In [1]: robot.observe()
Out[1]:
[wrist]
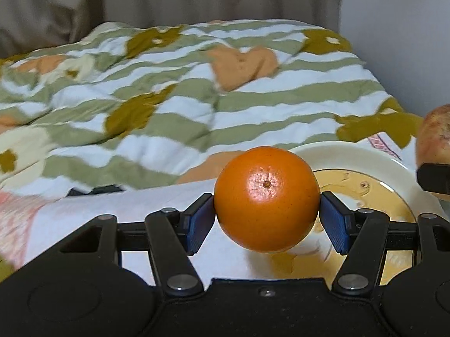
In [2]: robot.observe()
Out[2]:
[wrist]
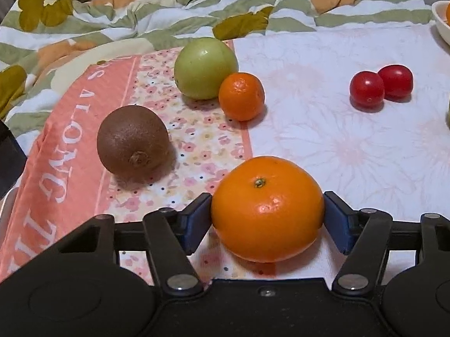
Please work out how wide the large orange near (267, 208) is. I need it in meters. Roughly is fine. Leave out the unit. 0.05
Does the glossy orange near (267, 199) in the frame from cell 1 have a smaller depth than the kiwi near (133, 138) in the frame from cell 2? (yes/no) Yes
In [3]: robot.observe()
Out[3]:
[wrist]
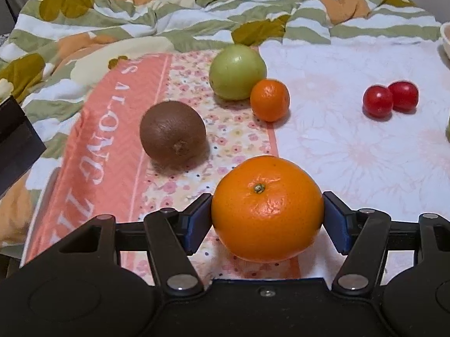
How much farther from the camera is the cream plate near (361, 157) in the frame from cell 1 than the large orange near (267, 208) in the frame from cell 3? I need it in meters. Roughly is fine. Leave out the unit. 0.19
